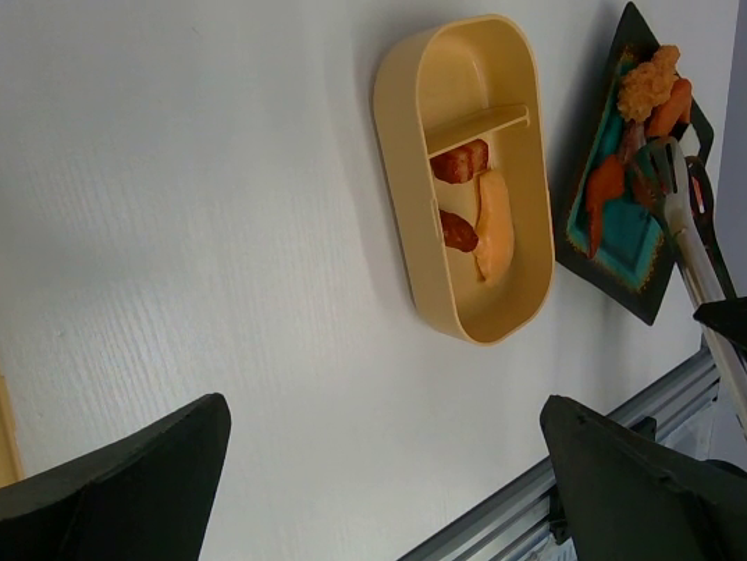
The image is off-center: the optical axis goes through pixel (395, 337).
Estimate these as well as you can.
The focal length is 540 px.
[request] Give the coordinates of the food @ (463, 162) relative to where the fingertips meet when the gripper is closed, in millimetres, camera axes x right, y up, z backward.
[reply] (43, 125, -177)
